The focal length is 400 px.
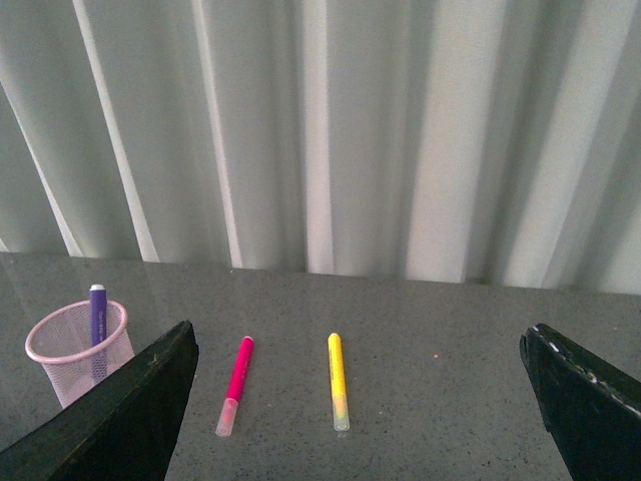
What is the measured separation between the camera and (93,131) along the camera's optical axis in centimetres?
62.6

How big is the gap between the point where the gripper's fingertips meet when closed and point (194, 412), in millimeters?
386

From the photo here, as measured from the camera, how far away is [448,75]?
495 mm

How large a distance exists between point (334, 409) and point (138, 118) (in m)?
0.473

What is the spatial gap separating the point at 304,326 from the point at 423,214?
0.791 feet

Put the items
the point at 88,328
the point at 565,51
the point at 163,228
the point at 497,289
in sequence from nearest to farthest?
the point at 88,328
the point at 565,51
the point at 497,289
the point at 163,228

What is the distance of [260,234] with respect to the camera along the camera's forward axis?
660 mm

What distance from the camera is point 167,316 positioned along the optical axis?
569 mm

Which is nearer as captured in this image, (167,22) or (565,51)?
(565,51)

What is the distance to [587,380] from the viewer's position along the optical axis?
7.6 cm

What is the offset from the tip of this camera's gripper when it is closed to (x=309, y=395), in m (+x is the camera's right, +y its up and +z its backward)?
(-0.020, -0.144, -0.341)

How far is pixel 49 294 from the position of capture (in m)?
0.619

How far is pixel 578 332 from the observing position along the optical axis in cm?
53.1

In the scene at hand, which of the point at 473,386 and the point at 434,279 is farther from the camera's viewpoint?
the point at 434,279

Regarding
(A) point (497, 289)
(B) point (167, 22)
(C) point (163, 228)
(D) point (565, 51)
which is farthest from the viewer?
(C) point (163, 228)

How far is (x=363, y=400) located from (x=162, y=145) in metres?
0.464

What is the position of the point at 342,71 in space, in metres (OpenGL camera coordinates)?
(0.027, 0.217, -0.497)

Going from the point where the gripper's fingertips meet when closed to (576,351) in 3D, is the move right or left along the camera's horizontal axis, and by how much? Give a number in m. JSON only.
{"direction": "right", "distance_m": 0.046}

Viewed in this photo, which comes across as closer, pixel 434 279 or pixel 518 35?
pixel 518 35

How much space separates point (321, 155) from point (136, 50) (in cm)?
28.4

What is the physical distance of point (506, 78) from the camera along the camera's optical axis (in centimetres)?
51.0

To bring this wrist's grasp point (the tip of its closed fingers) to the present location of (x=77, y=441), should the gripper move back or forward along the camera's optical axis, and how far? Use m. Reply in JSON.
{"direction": "back", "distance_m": 0.039}

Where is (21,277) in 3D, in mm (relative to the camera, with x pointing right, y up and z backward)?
(-501, -53, -661)

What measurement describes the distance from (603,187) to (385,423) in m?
0.465

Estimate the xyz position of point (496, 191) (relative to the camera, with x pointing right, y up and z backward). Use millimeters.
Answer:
(265, 81, -599)

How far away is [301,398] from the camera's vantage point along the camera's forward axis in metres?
0.438

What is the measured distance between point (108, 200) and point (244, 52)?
0.368 metres
